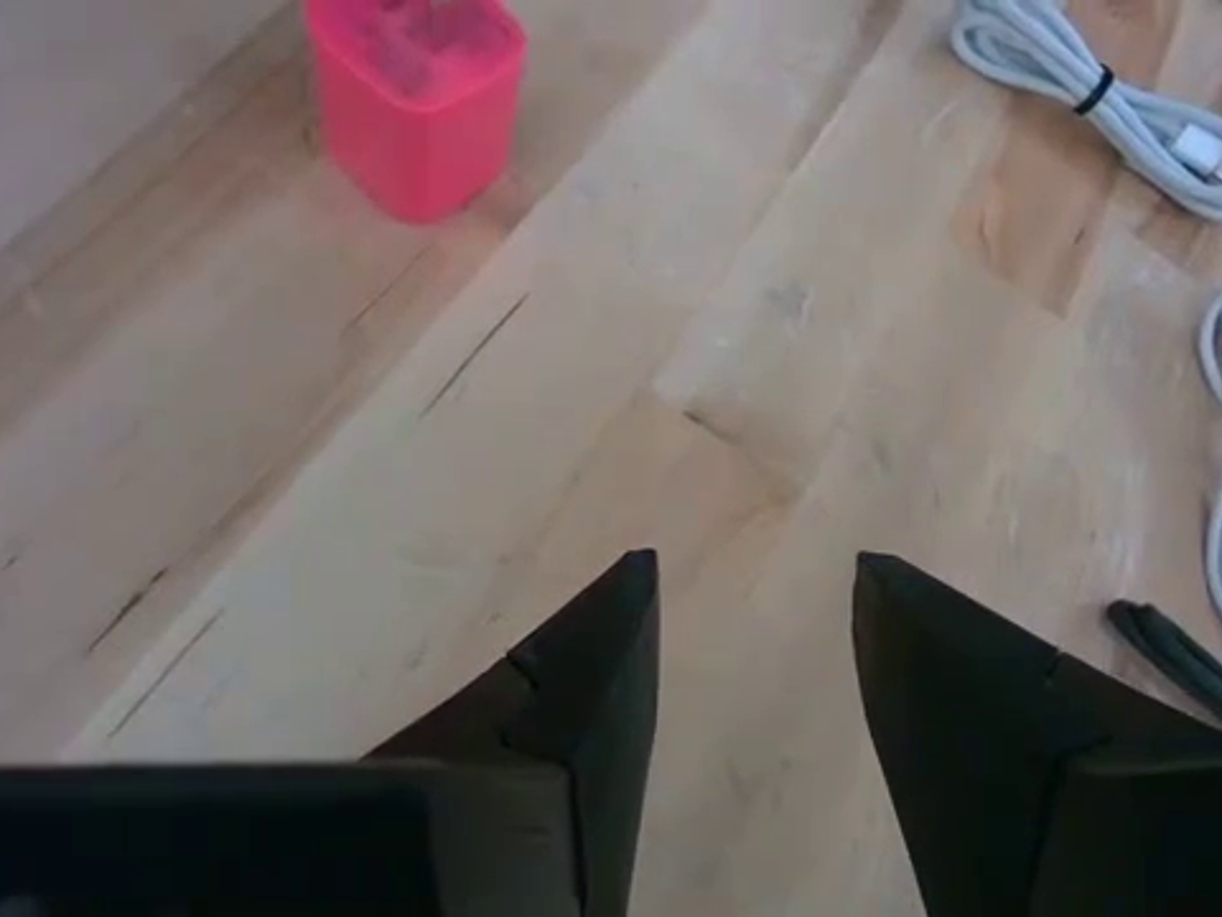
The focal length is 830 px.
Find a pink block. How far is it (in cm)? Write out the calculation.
Position in the image: (418, 59)
Endpoints: (322, 110), (515, 110)
Size in the image = 515 - 322 = 193 px
True size: about 3.9 cm
Depth = focal length * true size / size in the image = 830 * 3.9 / 193 = 16.8 cm
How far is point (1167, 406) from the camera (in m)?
0.236
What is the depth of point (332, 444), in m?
0.165
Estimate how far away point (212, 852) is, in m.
0.034
